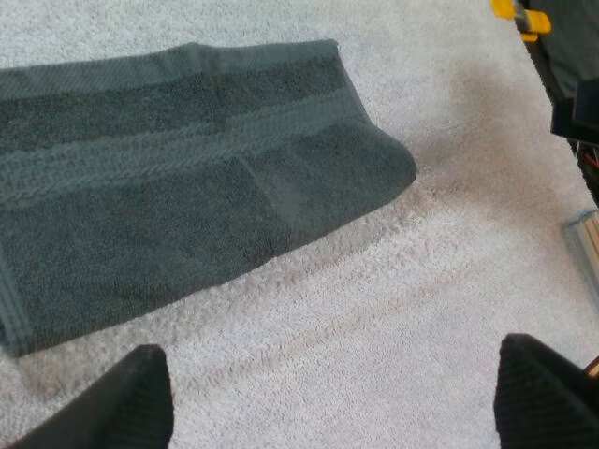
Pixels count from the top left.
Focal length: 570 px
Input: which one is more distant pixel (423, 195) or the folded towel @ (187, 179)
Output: pixel (423, 195)
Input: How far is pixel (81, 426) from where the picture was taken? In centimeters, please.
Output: approx. 7.1cm
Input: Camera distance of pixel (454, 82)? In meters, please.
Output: approx. 0.522m
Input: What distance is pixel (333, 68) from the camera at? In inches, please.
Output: approx. 17.0in
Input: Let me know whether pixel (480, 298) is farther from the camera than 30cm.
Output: yes
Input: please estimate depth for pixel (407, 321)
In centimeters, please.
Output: approx. 40.0cm
